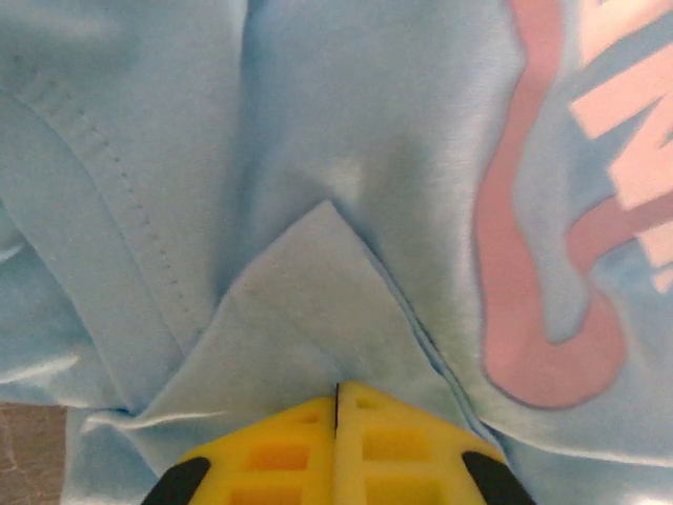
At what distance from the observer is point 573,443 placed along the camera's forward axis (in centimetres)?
9.7

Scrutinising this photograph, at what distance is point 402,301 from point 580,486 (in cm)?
7.0

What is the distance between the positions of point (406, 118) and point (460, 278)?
0.035 meters

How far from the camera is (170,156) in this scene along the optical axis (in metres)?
0.082

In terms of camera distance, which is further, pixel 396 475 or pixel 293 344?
pixel 293 344

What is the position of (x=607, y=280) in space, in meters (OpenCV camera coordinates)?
(0.064, 0.006, 0.095)

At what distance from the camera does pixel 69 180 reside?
0.270 feet

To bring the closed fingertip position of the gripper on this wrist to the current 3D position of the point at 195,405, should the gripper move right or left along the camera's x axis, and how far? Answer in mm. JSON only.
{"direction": "left", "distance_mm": 32}

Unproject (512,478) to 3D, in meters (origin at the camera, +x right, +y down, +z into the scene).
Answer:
(0.025, 0.031, 0.057)

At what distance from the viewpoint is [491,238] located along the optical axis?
0.088m

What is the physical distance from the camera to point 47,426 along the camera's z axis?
0.330 ft

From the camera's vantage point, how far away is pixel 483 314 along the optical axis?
0.092 meters

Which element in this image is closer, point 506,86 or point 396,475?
point 396,475

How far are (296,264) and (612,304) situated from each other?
0.074 m

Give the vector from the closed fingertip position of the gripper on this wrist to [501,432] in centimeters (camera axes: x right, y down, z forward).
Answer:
(4.0, 0.9, 0.6)

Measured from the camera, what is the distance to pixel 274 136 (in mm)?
83

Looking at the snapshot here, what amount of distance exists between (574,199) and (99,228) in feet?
0.334

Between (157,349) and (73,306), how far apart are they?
21mm

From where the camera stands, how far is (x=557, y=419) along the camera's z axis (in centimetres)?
9.6

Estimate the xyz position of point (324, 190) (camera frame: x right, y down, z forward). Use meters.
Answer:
(-0.001, -0.013, 0.085)

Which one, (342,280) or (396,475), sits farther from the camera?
(342,280)

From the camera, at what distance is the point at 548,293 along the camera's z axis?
9.3 cm

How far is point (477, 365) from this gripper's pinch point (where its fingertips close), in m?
0.034

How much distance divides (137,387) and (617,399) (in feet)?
0.365
